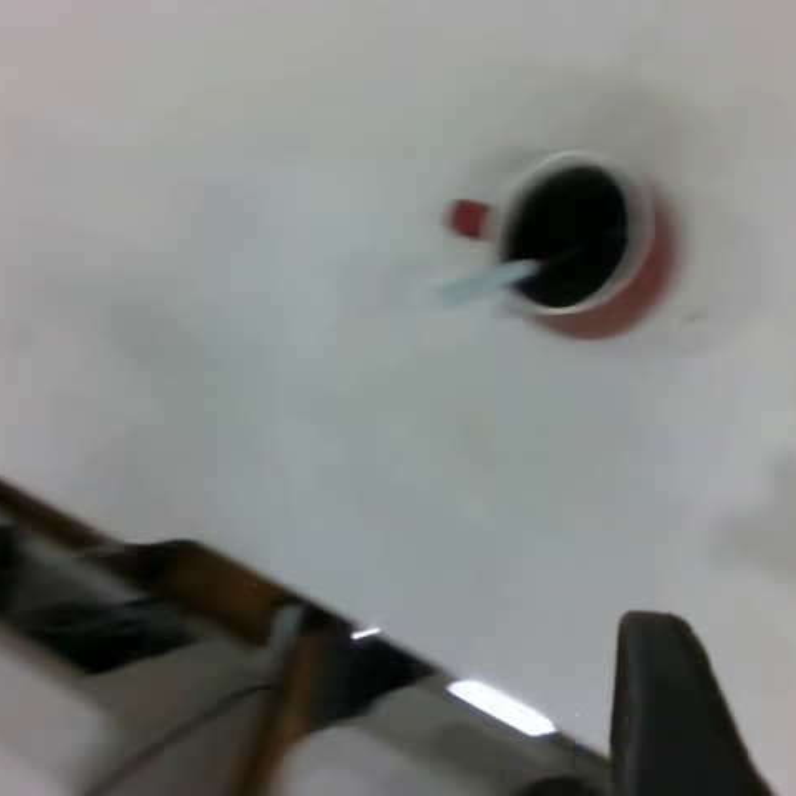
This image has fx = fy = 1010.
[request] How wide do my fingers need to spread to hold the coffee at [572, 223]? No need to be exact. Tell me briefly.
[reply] Maybe 76 mm.
